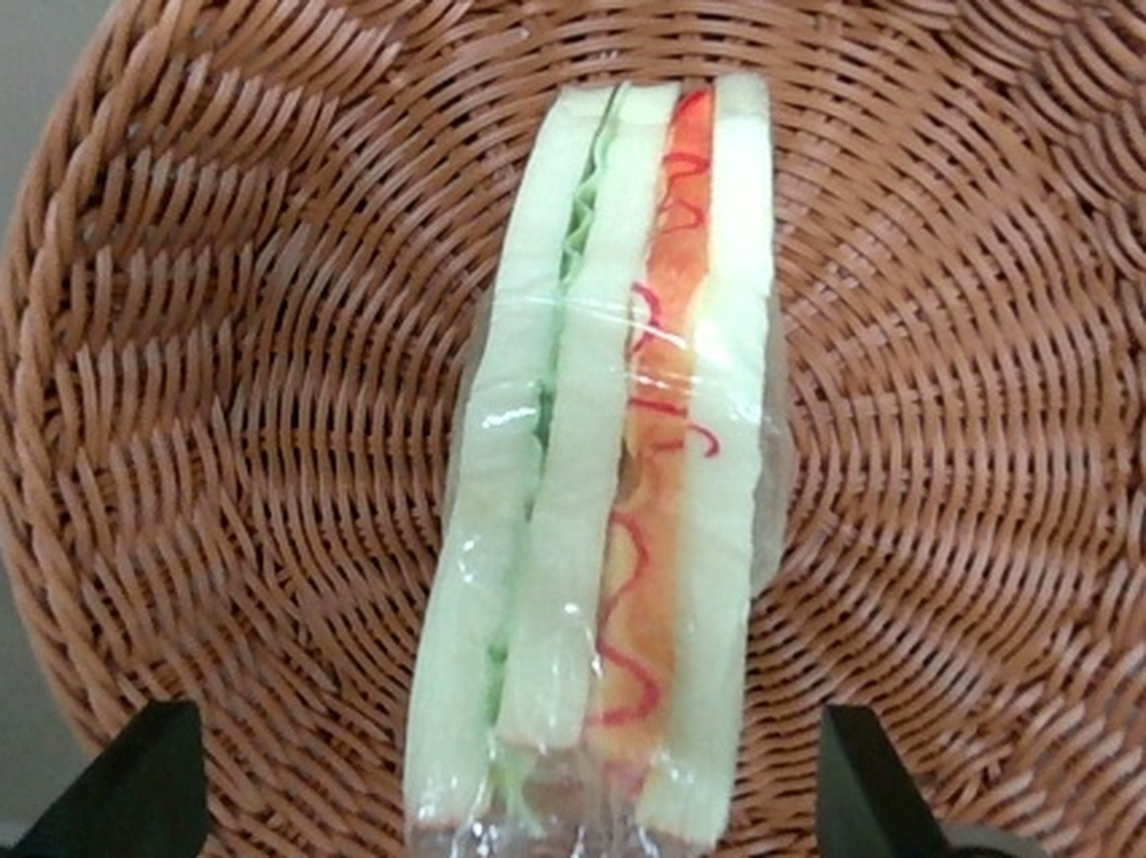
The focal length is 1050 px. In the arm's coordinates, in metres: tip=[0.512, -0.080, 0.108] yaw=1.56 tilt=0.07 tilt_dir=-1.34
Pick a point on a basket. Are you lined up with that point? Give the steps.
Basket: pixel (1101, 291)
Going straight down, the gripper lands at: (519, 721)
Error right in the picture ≈ 0.125 m
Error up in the picture ≈ 0.058 m
Picture right, in the arm's axes = (cos(yaw), sin(yaw)) = (cos(1.56), sin(1.56)) = (0.011, 1.000)
Picture up, in the arm's axes = (-sin(yaw), cos(yaw)) = (-1.000, 0.011)
Move = error right * picture right + error up * picture up = 0.125 * (0.011, 1.000) + 0.058 * (-1.000, 0.011) = (-0.057, 0.126) m
New position = tip + move = (0.512, -0.080) + (-0.057, 0.126) = (0.455, 0.046) m
Distance to move = sqrt((-0.057)^2 + 0.126^2) = 0.138 m
Lined up (within 0.02 m)? 0.138 >= 0.02, so no
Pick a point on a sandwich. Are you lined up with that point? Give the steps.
Sandwich: pixel (595, 509)
Going straight down, the gripper lands at: (519, 721)
Error right in the picture ≈ 0.012 m
Error up in the picture ≈ 0.033 m
Picture right, in the arm's axes = (cos(yaw), sin(yaw)) = (cos(1.56), sin(1.56)) = (0.011, 1.000)
Picture up, in the arm's axes = (-sin(yaw), cos(yaw)) = (-1.000, 0.011)
Move = error right * picture right + error up * picture up = 0.012 * (0.011, 1.000) + 0.033 * (-1.000, 0.011) = (-0.033, 0.012) m
New position = tip + move = (0.512, -0.080) + (-0.033, 0.012) = (0.479, -0.068) m
Distance to move = sqrt((-0.033)^2 + 0.012^2) = 0.035 m
Lined up (within 0.02 m)? 0.035 >= 0.02, so no
